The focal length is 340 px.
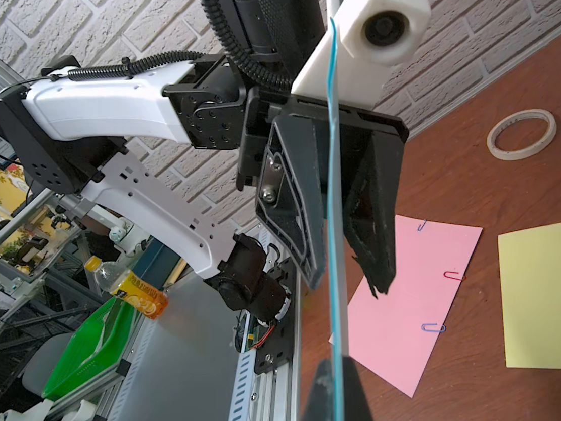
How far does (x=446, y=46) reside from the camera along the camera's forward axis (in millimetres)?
616

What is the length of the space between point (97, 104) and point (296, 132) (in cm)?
25.9

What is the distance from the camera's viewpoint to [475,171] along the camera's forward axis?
46.7 centimetres

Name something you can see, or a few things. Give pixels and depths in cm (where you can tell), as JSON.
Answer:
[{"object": "pink document", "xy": [410, 303], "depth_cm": 42.0}, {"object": "clear tape roll", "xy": [521, 134]}]

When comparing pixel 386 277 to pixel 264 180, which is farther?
pixel 264 180

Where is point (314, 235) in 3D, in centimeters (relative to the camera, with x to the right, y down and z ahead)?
(1.5, 1.0, 14.7)

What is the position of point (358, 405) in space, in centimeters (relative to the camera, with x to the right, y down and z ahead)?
(1.8, 4.0, 7.6)

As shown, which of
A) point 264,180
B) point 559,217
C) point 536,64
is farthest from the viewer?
point 536,64

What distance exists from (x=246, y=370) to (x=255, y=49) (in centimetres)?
49.5

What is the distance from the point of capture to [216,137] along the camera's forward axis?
11.52 inches

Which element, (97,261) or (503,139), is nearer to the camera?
(503,139)

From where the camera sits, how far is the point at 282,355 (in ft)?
1.728

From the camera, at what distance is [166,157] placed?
32.54 inches

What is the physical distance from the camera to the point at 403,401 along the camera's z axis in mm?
357

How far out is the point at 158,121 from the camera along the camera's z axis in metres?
0.321

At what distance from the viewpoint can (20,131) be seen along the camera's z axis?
1.316 feet

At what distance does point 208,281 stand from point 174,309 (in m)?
0.434

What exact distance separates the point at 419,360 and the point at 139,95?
377 mm
